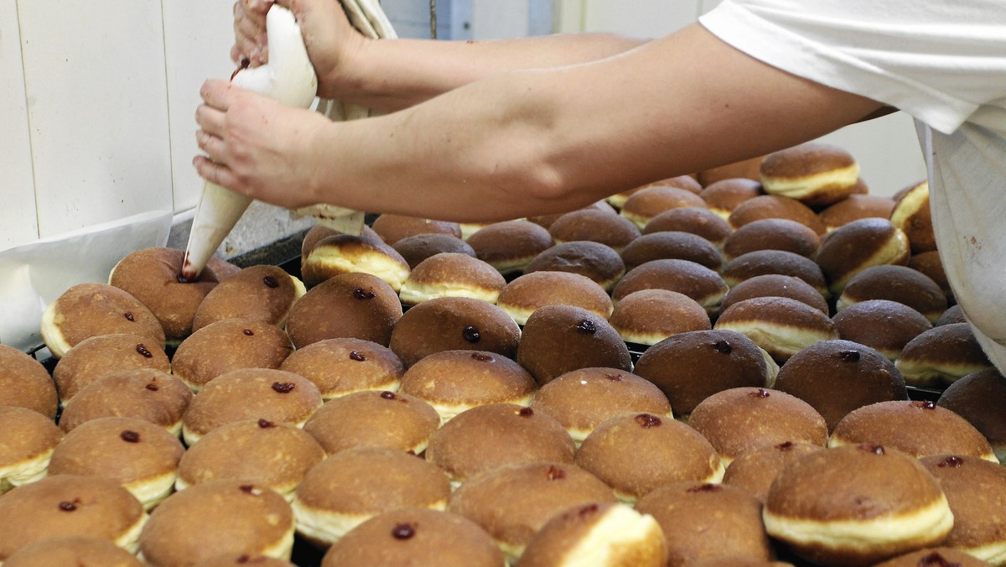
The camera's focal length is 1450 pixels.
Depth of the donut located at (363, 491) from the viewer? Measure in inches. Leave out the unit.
32.2

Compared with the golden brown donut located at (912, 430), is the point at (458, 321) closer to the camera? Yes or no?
no

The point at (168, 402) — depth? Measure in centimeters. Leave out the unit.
94.9

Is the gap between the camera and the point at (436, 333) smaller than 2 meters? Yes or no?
yes

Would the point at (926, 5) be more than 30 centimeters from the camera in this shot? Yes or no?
yes

